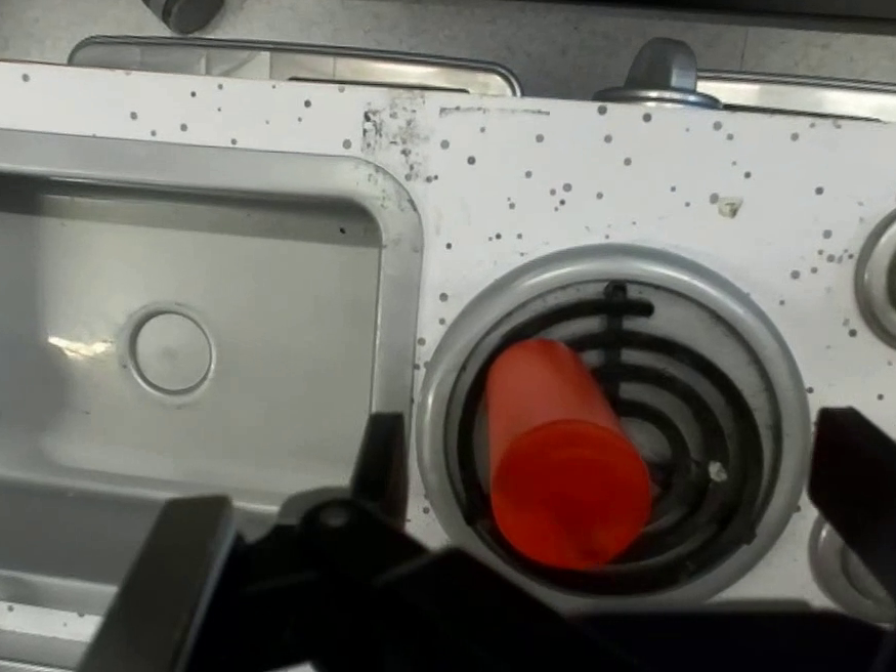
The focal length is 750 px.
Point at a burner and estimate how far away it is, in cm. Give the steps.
Pixel: (673, 338)
Endpoints: (611, 596), (615, 247)
Apparent size = sqrt((615 - 611)**2 + (596 - 247)**2) = 349 px
Real size ~ 12.2 cm
Depth = focal length * real size / apparent size = 750 * 12.2 / 349 = 26.2 cm
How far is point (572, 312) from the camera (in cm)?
25.0
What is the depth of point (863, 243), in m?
0.247
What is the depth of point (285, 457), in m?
0.345
